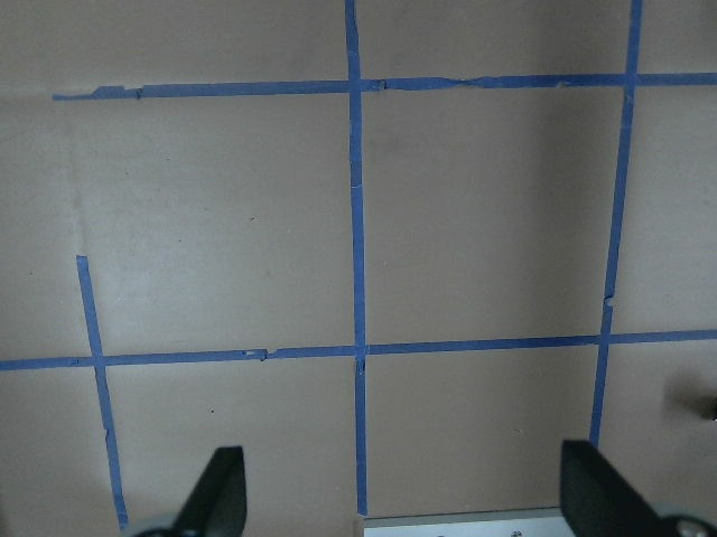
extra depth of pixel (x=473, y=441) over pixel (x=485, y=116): 83 millimeters
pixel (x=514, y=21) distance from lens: 428 millimeters
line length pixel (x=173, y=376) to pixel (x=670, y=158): 499 millimeters
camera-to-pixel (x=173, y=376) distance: 497 millimeters
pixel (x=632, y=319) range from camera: 503 millimeters
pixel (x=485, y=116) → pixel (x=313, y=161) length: 153 millimeters
